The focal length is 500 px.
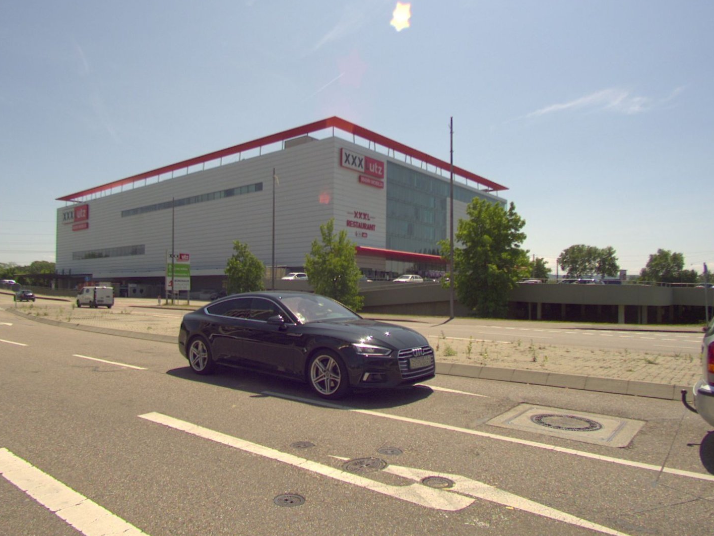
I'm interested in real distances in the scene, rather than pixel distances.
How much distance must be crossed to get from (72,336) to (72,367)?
786cm

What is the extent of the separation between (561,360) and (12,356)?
11.3 m

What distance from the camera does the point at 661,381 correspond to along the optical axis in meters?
6.86

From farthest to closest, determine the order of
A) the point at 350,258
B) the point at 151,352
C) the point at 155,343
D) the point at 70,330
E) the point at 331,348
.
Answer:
the point at 350,258
the point at 70,330
the point at 155,343
the point at 151,352
the point at 331,348

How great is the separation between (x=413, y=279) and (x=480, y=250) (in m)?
25.3

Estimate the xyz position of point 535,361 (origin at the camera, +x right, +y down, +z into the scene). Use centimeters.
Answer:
(312, 160, 926)

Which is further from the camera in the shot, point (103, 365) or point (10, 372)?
point (103, 365)

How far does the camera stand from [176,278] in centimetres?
5280

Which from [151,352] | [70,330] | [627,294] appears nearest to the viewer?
[151,352]

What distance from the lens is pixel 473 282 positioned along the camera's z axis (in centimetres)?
3315

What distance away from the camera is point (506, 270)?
33144mm

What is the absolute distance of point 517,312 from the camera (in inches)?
1682

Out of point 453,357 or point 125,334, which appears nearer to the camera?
point 453,357

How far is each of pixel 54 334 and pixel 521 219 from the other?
27.2 meters

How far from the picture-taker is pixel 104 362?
31.3 feet

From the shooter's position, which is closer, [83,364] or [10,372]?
[10,372]

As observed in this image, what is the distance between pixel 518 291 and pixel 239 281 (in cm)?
2603

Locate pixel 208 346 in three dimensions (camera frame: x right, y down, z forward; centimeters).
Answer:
(-244, 125, 804)

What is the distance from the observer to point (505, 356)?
9839 millimetres

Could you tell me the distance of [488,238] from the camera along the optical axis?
3234cm

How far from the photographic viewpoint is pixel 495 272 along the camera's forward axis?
31.5m

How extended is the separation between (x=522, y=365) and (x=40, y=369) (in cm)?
841

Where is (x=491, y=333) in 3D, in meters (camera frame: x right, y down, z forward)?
(5.39, 2.60, 21.12)
